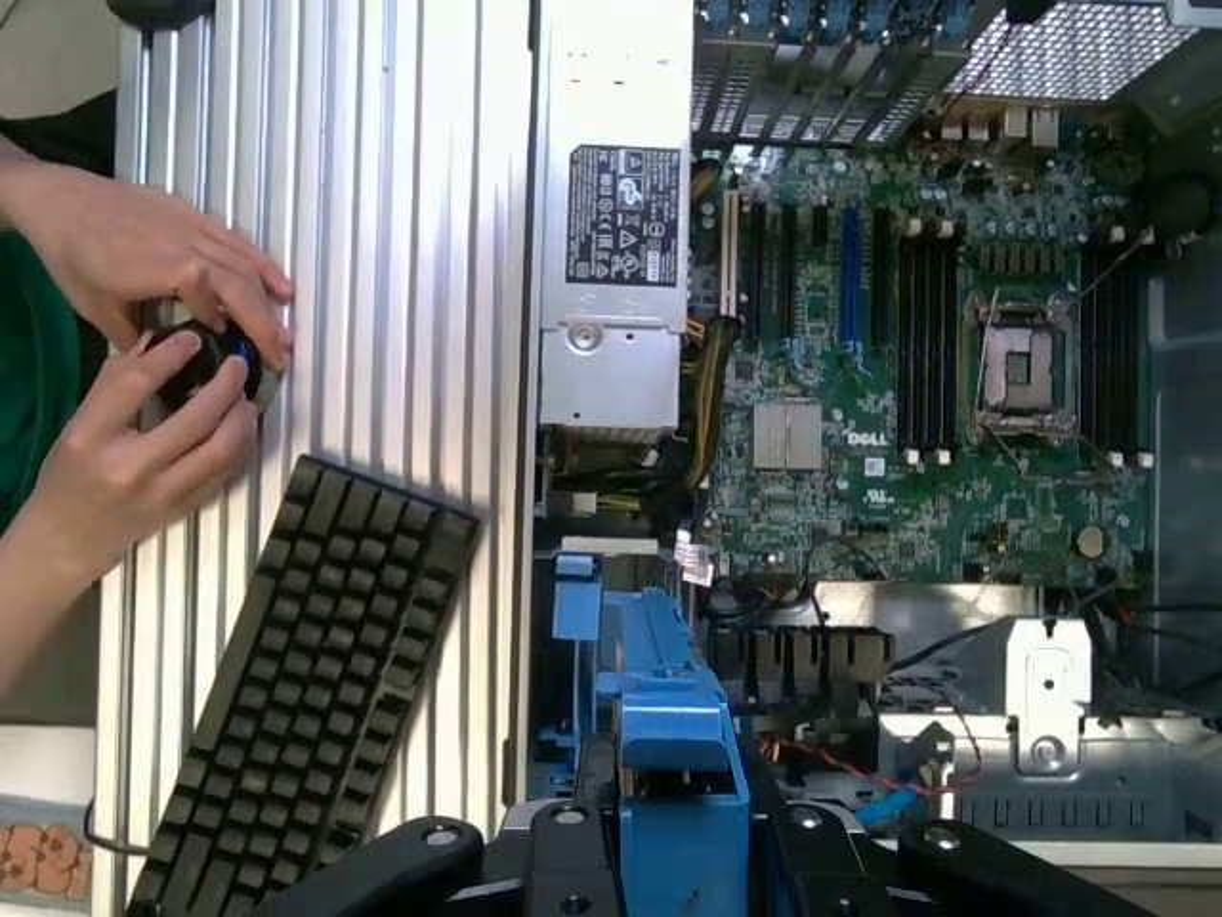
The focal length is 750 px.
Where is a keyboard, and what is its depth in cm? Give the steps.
Location: (308, 686)
Endpoints: (214, 682), (392, 752)
Size in pixels = √((392 − 214)² + (752 − 682)²) = 191 px
Real size ≈ 11.8 cm
Distance from the camera = focal length × real size / size in pixels = 750 × 11.8 / 191 = 46.3 cm
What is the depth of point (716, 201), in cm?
48.6
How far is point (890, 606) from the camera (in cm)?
49.7
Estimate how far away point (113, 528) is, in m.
0.430
